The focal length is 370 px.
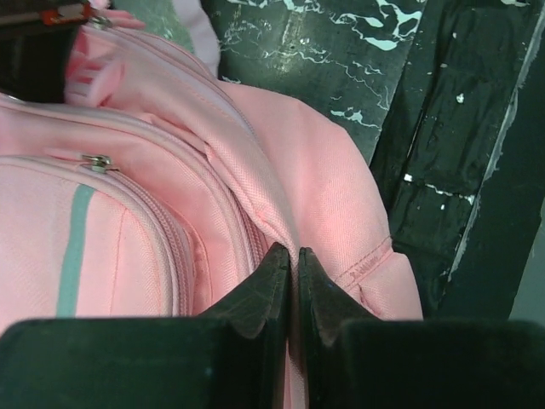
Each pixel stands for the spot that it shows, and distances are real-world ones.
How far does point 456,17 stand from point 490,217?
0.168m

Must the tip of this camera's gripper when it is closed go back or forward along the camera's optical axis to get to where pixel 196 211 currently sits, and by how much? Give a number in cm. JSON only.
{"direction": "forward", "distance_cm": 2.2}

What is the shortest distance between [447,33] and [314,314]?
0.999ft

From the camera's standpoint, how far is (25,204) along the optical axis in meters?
0.205

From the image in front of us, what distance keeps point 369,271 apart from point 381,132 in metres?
0.174

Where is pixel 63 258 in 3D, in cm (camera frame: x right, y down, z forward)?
(-10.9, 2.8, 20.0)

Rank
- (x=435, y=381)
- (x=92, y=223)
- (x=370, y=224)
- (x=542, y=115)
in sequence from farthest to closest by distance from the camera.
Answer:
1. (x=542, y=115)
2. (x=92, y=223)
3. (x=370, y=224)
4. (x=435, y=381)

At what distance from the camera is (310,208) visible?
16.6cm

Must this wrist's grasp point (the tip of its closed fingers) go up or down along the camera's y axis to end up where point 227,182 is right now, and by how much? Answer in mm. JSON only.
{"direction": "up", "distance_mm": 29}

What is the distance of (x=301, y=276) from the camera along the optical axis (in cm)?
10.7

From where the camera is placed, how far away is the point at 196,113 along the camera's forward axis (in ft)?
0.590

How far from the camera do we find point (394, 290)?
0.162 metres

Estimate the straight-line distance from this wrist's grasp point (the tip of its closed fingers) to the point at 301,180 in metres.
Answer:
0.038

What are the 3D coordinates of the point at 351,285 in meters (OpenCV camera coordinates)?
(0.034, 0.034, 0.154)

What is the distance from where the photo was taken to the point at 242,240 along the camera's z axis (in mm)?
158

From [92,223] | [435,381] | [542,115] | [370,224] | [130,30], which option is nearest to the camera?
[435,381]

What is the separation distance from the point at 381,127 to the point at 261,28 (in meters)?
0.129

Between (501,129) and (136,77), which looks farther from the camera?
(501,129)

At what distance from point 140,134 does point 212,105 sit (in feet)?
0.121

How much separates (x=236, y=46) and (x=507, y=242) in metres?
0.276

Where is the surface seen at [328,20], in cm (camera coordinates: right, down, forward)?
(4.6, -15.1, 30.1)

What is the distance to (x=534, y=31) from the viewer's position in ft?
0.926

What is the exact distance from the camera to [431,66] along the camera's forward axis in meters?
0.296

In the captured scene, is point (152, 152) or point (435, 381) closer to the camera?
point (435, 381)

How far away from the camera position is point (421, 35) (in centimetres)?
29.6

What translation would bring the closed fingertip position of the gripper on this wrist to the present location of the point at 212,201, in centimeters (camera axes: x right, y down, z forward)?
(-3.5, -2.0, 1.7)

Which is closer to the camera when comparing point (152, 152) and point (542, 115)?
point (152, 152)
